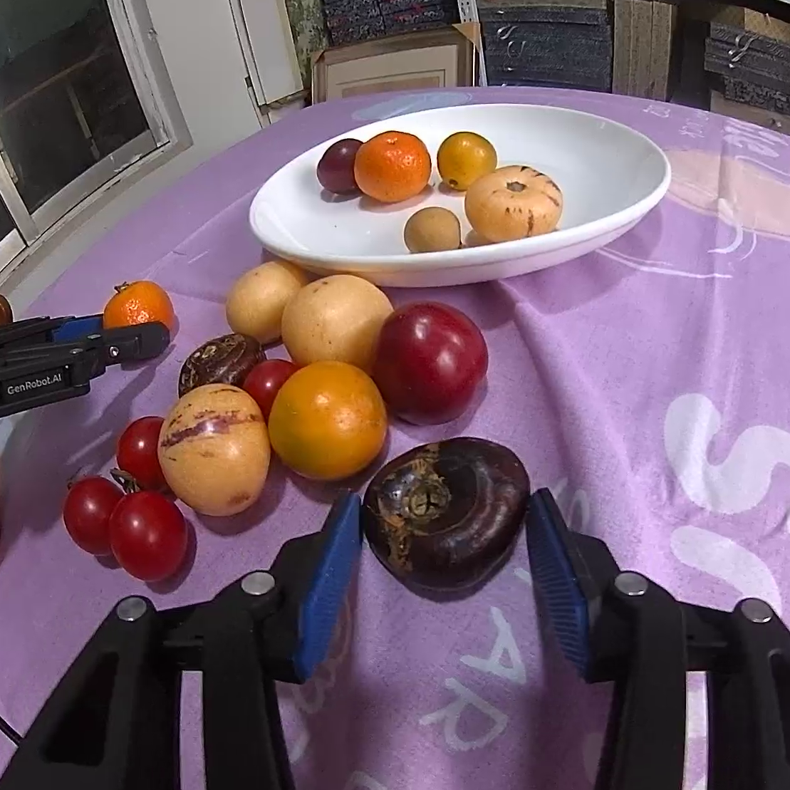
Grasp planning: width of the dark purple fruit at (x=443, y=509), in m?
It measures about 0.044 meters.
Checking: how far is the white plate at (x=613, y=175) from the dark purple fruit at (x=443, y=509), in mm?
approx 240 millimeters
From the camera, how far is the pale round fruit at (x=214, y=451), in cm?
Approximately 11.9 centimeters.
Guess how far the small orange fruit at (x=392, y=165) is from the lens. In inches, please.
It's about 9.1 inches away.
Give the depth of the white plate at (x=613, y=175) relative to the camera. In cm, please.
The white plate at (x=613, y=175) sits about 24.2 centimeters away.
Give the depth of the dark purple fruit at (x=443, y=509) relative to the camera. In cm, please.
It's 11.2 centimeters away.
